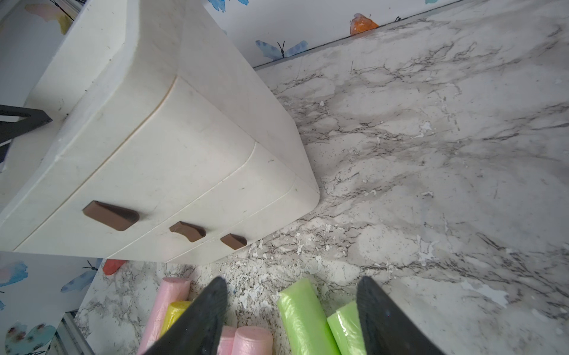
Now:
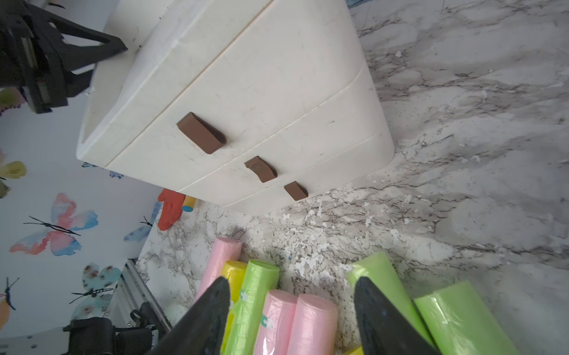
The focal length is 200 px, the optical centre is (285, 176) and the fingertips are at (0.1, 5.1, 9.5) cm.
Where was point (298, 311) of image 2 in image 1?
[235, 346]
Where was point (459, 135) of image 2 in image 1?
[363, 172]
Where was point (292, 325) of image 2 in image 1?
out of view
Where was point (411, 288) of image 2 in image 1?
[331, 308]
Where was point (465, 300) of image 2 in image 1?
[357, 314]
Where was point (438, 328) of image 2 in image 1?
[341, 342]
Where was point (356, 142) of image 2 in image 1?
[274, 198]
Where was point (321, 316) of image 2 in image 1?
[254, 346]
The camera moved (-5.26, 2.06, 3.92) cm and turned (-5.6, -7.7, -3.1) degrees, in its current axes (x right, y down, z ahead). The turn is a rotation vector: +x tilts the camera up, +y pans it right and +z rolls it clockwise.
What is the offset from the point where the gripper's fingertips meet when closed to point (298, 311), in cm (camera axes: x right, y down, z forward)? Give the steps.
Match in image 1: (235, 346)
Lens distortion: small
Corrected for the turn = (235, 346) rotated by (5.6, 7.7, 3.1) degrees = (258, 309)
Shift in x = 258 - 298 = -40 px
Pixels from centre = 258 - 285 = -27 px
Depth = (focal length · move right - pixels from centre · move ahead) / shift = (200 · (-5.26) - (-27) · 3.92) / (-40) = (-1052 - (-105.84)) / (-40) = -946.16 / (-40) = 23.7 cm
Right of the camera ≈ 1.5 cm
Down from the camera ≈ 15.1 cm
Offset = (right, down, depth) - fingertips = (1.5, 15.1, 23.7) - (0.1, 5.1, 9.5) = (1.4, 10.0, 14.2) cm
Between the fingers? no
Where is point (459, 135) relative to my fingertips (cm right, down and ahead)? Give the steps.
Match in image 1: (363, 172)
Lens distortion: small
Corrected for the turn = (363, 172) rotated by (5.6, 7.7, 3.1) degrees = (397, 157)
Shift in x = 397 - 459 = -62 px
Pixels from centre = 397 - 285 = 112 px
Depth = (focal length · move right - pixels from centre · move ahead) / shift = (200 · (-5.26) - 112 · 3.92) / (-62) = (-1052 - 439.04) / (-62) = -1491.04 / (-62) = 24.0 cm
Right of the camera ≈ 20.9 cm
Down from the camera ≈ -4.7 cm
Offset = (right, down, depth) - fingertips = (20.9, -4.7, 24.0) - (0.1, 5.1, 9.5) = (20.8, -9.8, 14.5) cm
Between the fingers? no
